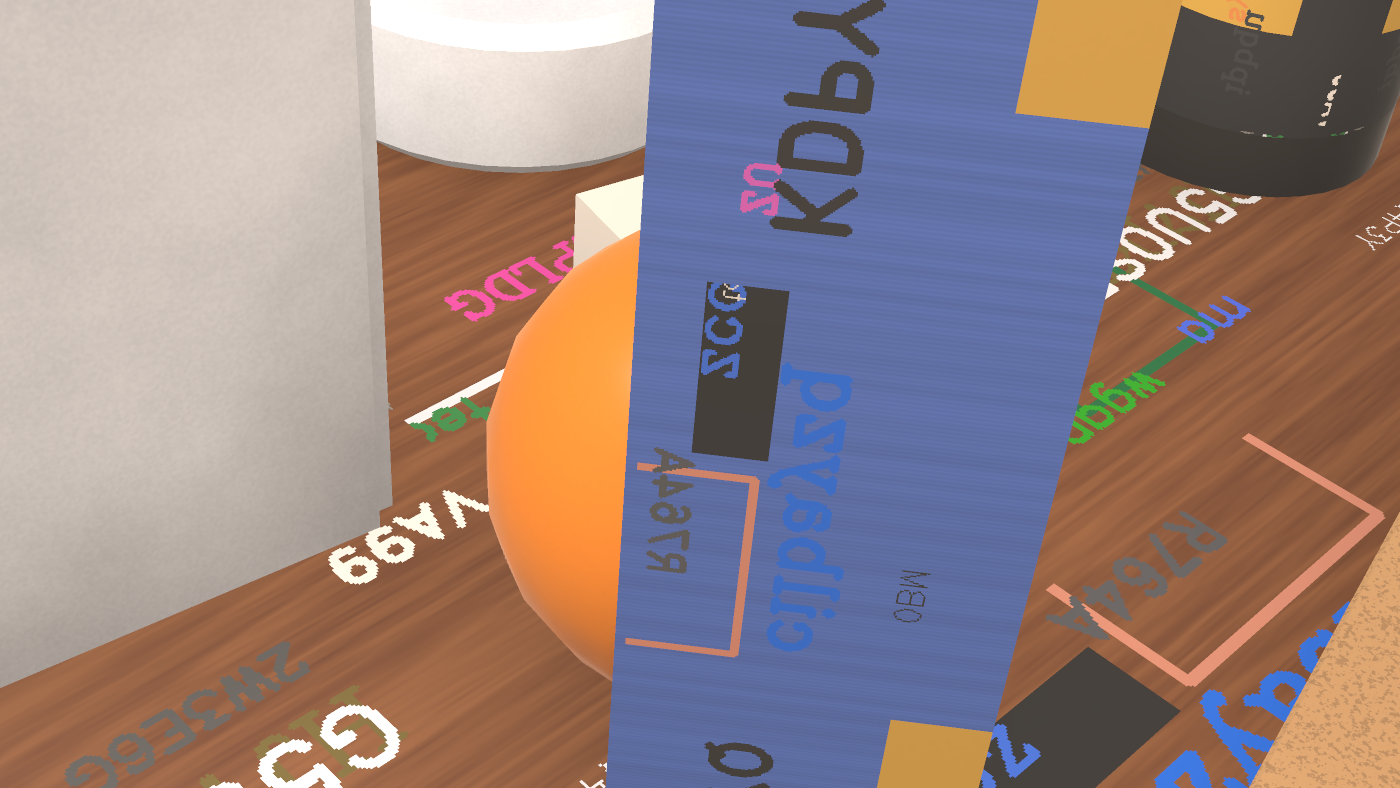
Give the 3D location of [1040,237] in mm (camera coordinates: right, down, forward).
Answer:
(27, -12, 150)

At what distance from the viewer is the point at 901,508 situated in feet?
0.555

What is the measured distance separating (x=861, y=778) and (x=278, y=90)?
0.401 feet

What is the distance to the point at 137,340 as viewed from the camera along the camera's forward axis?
259 mm

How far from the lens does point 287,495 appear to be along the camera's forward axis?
0.293 metres

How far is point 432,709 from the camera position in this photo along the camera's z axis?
282mm

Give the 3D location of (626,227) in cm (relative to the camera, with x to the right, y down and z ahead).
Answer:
(-1.3, -2.9, 32.2)

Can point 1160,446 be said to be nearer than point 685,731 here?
No

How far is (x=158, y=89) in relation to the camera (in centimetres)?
23.9

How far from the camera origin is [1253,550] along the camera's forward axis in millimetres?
322

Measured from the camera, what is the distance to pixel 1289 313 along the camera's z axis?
0.376 meters

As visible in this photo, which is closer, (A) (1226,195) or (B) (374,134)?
(B) (374,134)

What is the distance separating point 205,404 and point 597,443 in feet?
0.212

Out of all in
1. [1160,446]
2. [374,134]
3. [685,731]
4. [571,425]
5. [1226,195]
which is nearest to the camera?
[685,731]

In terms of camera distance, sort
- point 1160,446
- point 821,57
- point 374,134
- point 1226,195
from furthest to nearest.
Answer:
point 1226,195 > point 1160,446 > point 374,134 > point 821,57

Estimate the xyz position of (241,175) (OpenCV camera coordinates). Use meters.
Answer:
(-0.062, -0.030, 0.254)

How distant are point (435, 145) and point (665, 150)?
24.8 centimetres

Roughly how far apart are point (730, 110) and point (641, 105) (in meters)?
0.251

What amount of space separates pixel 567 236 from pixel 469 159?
1.13 inches

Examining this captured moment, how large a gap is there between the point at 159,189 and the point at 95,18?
0.088ft

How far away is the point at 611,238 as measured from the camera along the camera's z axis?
0.322 metres

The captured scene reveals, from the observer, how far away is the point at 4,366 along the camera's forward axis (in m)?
0.248

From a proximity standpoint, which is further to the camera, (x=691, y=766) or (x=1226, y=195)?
(x=1226, y=195)
